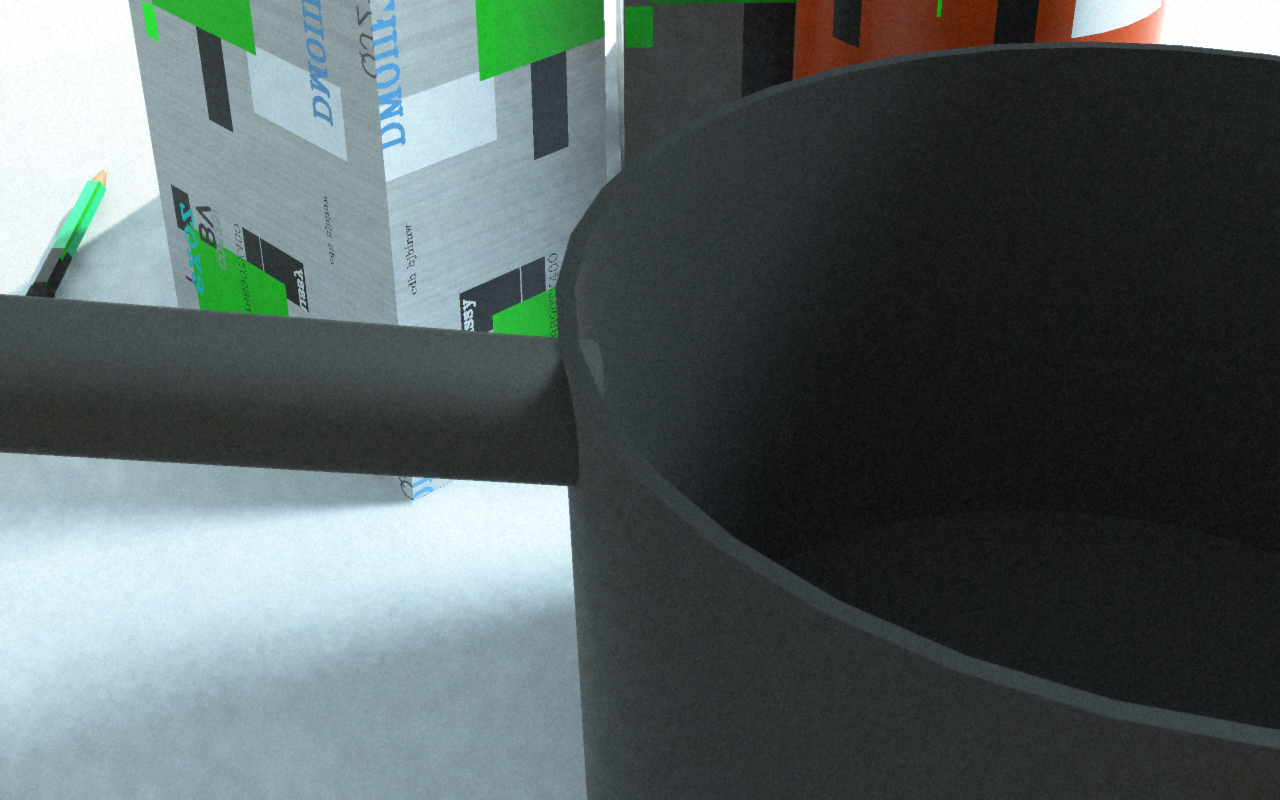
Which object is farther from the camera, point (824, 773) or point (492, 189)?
point (492, 189)

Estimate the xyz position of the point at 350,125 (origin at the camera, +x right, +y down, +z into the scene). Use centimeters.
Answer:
(-6.1, -5.8, 38.0)

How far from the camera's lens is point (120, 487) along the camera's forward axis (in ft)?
1.410

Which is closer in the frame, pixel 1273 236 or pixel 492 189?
pixel 1273 236

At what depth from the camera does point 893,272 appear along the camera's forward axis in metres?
0.375

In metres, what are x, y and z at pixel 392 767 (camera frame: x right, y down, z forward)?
(-0.048, 0.071, 0.352)

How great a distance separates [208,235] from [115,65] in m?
0.225

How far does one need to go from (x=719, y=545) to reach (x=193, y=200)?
26.4 centimetres

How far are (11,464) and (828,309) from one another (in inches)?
8.06

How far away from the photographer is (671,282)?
33.3 cm

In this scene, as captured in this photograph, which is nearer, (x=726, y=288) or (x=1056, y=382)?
(x=726, y=288)

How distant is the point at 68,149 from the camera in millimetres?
586

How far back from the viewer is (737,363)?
0.361 meters

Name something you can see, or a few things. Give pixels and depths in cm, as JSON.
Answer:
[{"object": "pencil", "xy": [69, 238], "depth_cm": 52.1}]

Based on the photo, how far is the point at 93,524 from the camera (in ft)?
1.370

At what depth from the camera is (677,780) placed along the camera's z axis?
0.840 ft

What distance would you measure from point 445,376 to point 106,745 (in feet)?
0.484

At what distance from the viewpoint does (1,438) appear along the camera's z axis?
0.244 m
